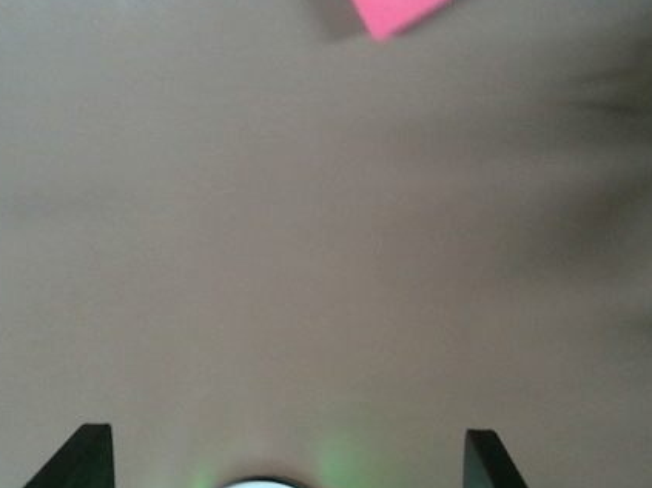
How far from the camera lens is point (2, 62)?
0.484m

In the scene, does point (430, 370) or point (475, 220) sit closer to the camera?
point (475, 220)

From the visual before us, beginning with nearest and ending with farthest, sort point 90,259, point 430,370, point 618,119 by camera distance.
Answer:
point 618,119
point 90,259
point 430,370

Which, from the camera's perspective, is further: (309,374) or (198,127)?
(309,374)

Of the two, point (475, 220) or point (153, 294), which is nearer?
point (475, 220)

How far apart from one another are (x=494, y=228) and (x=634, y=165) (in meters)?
0.132

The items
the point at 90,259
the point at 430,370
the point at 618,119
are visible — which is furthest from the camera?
the point at 430,370

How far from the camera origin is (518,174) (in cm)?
52.6

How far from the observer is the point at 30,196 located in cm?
53.8

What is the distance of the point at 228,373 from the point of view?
629 mm

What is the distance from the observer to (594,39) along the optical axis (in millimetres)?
473

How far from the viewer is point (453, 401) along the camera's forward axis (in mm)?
645

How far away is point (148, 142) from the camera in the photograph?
51.4cm

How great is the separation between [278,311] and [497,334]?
0.222m

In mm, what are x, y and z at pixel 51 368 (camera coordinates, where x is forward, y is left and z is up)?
(628, 289, -131)

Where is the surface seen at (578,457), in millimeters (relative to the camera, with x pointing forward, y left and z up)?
(682, -289, -245)

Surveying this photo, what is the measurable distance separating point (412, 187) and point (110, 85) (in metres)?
0.271

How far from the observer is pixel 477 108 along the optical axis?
499mm

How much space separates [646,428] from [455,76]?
18.11 inches

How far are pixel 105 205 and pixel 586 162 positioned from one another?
431 millimetres

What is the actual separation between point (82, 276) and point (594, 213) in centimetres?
48.5

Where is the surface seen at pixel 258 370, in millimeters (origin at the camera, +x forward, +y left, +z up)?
(627, 71, -132)

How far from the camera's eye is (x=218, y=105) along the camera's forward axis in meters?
0.500
